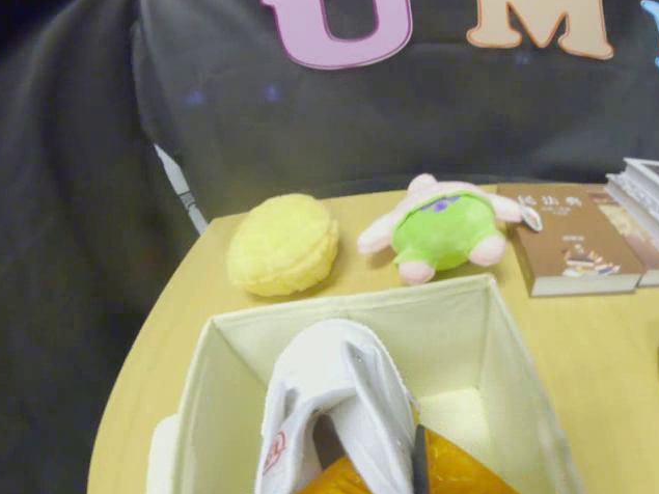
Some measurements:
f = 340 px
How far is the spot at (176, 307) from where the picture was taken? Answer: 22.4 inches
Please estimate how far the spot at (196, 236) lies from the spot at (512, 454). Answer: 34.4 inches
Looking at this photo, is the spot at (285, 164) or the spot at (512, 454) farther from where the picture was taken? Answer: the spot at (285, 164)
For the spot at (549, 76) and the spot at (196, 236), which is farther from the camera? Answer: the spot at (196, 236)
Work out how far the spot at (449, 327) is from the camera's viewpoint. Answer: 8.7 inches
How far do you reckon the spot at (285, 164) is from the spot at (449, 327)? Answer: 26.6 inches
